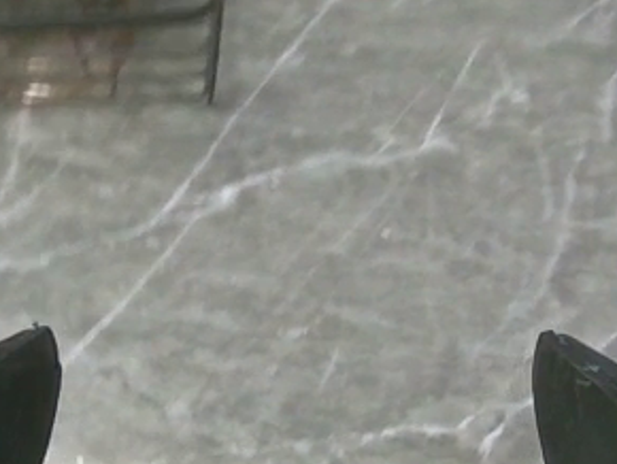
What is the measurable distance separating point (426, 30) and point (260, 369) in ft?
0.904

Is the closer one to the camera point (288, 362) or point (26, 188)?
point (288, 362)

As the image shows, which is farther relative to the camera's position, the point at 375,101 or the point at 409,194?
the point at 375,101

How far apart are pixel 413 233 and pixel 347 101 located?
0.109m

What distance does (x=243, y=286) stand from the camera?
0.494 m

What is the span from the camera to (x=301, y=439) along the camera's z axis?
1.465 ft

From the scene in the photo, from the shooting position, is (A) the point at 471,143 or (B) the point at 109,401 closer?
(B) the point at 109,401

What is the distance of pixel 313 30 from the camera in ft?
1.954

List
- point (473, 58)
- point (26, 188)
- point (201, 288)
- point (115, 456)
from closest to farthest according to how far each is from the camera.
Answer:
point (115, 456), point (201, 288), point (26, 188), point (473, 58)

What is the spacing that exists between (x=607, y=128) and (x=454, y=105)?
0.331 feet

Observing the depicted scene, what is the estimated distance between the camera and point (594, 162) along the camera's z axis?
534 millimetres

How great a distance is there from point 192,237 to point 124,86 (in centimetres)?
12.8

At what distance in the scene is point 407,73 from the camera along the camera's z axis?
0.574 m

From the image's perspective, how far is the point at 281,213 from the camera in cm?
51.9

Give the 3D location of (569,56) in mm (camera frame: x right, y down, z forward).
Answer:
(181, -121, 579)

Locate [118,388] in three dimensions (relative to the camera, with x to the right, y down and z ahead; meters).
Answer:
(-0.105, 0.087, 0.463)

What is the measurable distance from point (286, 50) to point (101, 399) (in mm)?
271

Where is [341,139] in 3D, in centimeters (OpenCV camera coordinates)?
(2.1, -6.0, 54.7)

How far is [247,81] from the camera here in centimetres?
57.3

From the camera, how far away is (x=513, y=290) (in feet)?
1.603

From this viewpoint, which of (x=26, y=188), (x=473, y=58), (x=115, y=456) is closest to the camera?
(x=115, y=456)

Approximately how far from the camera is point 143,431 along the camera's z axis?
0.451 m

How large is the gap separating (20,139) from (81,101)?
0.048 metres
